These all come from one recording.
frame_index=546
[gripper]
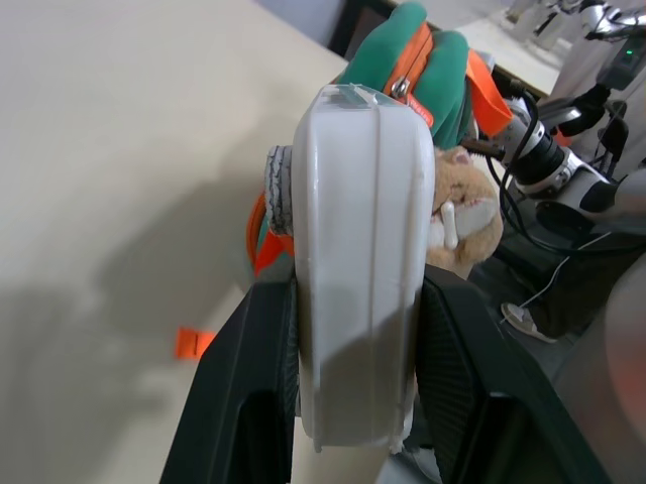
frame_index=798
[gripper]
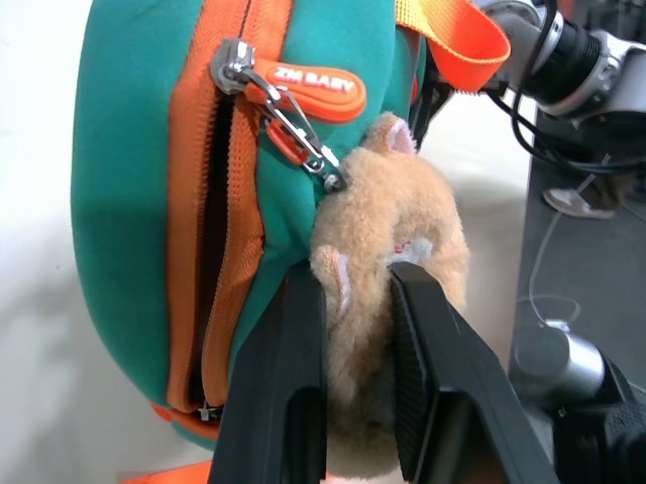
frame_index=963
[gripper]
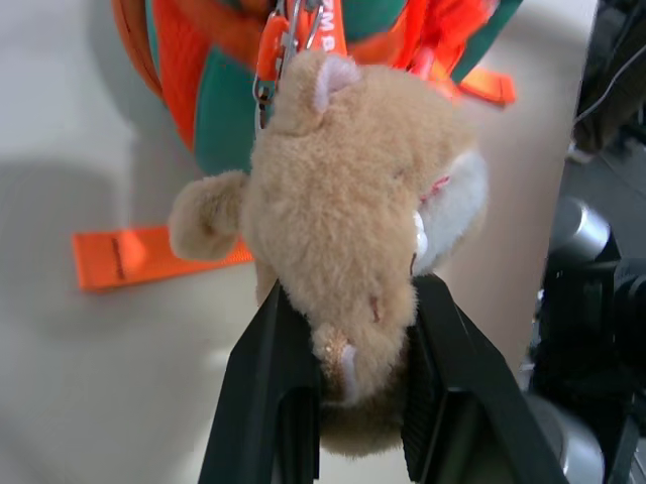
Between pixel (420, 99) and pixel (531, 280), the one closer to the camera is pixel (420, 99).
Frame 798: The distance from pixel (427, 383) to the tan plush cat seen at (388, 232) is 3.4 centimetres.
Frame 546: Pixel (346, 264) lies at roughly 7.9 centimetres from the camera.
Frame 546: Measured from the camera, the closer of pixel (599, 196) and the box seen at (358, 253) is the box seen at (358, 253).
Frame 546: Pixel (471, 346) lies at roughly 6.4 centimetres from the camera.
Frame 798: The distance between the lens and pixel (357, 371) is 7.7 centimetres.
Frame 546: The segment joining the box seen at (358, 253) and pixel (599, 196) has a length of 45.7 centimetres.
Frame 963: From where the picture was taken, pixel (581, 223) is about 40.9 centimetres away.
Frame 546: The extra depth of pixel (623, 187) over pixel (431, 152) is 33.2 centimetres.
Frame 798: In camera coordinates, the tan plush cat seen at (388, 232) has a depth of 8.5 centimetres.
